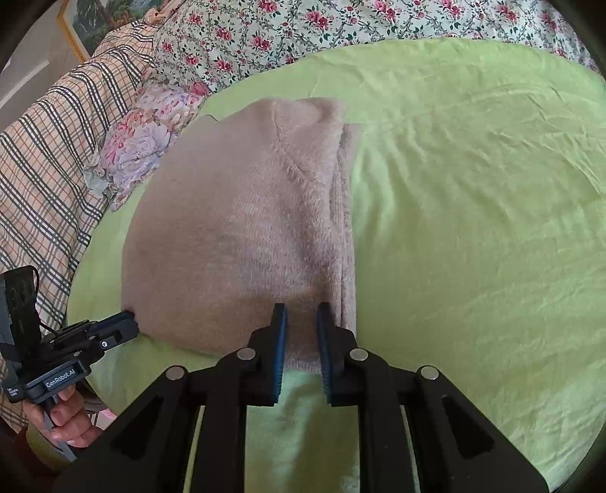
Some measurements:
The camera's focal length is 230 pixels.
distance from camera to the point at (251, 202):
6.0 inches.
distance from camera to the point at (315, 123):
7.6 inches.
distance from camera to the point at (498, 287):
3.5 inches.
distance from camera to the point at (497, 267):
3.7 inches.
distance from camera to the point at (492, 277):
3.7 inches.
